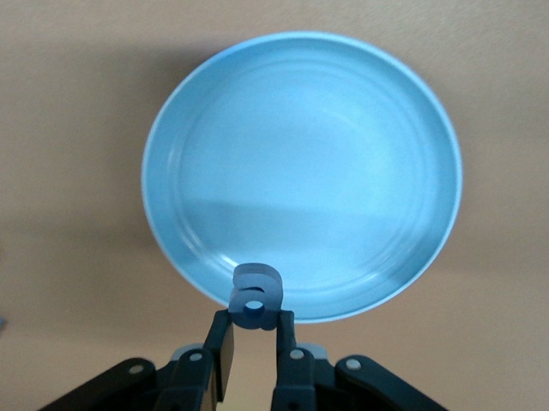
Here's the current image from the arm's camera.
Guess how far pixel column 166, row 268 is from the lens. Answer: 0.270 m.
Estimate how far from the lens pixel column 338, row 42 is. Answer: 0.168 m.
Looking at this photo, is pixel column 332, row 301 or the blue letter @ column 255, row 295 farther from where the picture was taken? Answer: Pixel column 332, row 301.
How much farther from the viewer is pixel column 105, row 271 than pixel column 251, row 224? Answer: 0.036 m.
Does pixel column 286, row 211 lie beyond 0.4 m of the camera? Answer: Nope.
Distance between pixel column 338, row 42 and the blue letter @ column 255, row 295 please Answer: 0.132 m.
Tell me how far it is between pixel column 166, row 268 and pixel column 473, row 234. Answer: 0.235 m.
